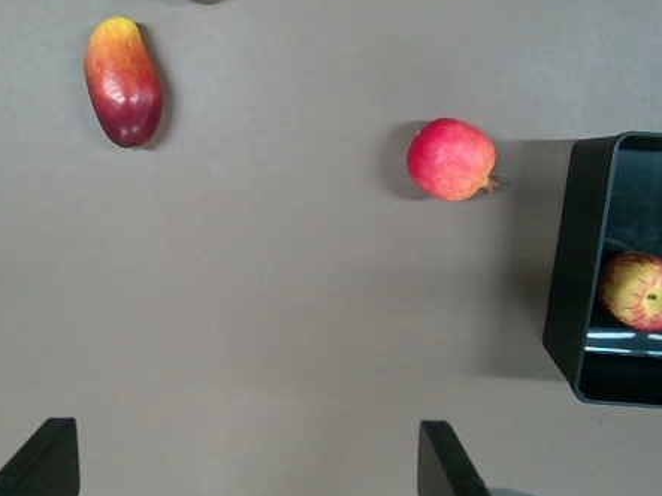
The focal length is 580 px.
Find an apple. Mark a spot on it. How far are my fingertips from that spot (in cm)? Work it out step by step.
Where the fingertips would meet: pixel (247, 451), depth ≈ 16.4 cm
Apple: pixel (646, 292), depth ≈ 52.3 cm
Ahead = object depth - fingertip depth = 52.3 - 16.4 = 35.9 cm
Right of the fingertips ≈ 34.0 cm
Down from the fingertips ≈ -0.8 cm
Straight-line distance = √(ahead² + right² + down²) = √(35.9² + 34.0² + (-0.8)²) = 49.5 cm
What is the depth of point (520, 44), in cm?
55.6
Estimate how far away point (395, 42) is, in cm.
56.2
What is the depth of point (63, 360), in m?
0.645
